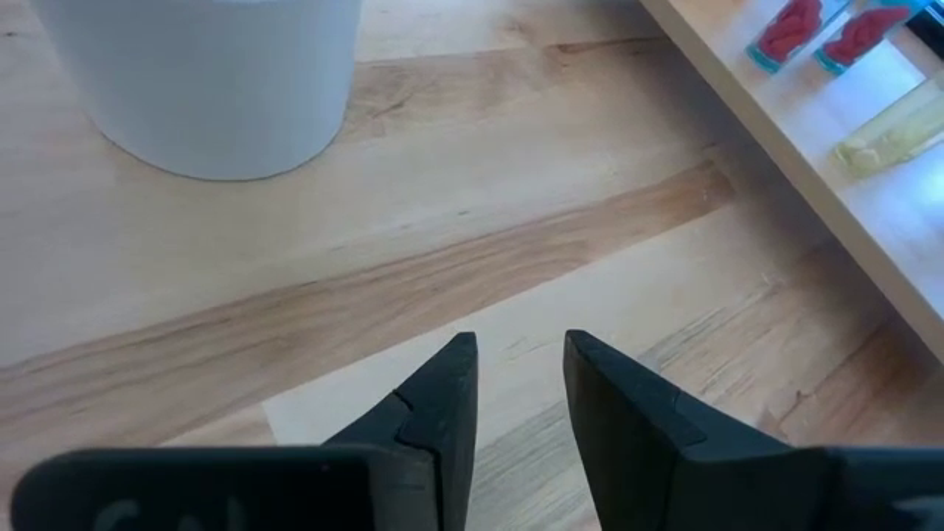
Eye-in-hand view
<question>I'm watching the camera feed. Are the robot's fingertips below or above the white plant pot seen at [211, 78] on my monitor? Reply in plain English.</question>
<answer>The robot's fingertips appear below the white plant pot seen at [211, 78] in the picture.</answer>
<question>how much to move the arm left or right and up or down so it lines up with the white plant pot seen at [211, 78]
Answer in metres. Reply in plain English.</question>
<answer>You point straight at the white plant pot after moving 0.083m left and 0.060m up.</answer>
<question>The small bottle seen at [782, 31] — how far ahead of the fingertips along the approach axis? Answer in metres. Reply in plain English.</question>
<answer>The approach depth from the fingertips to the small bottle seen at [782, 31] is about 0.175m.</answer>
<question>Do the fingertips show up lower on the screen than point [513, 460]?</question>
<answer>No.</answer>
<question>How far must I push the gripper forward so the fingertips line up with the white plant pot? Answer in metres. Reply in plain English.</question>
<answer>Along where the gripper points, the separation between its tips and the white plant pot is 0.043m.</answer>
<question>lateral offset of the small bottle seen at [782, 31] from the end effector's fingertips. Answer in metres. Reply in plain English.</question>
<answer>To line the gripper up with the small bottle seen at [782, 31], it needs to move 0.147m right.</answer>
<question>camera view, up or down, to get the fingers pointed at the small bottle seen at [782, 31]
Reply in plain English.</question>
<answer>In the camera picture, the vertical way to aim at the small bottle seen at [782, 31] is up.</answer>
